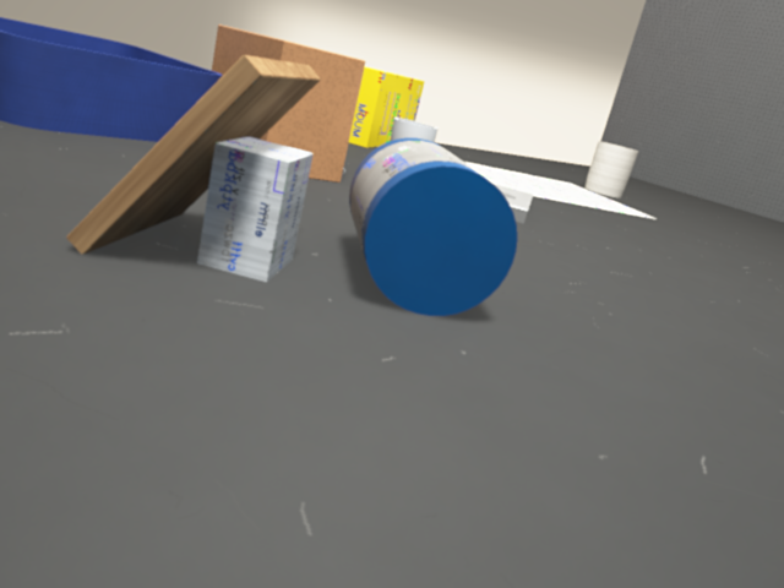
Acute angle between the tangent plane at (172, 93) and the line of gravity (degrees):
0 degrees
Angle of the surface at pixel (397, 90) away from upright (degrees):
0 degrees
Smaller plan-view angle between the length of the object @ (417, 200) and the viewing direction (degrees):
12 degrees
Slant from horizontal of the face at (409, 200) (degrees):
90 degrees
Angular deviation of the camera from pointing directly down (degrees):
72 degrees
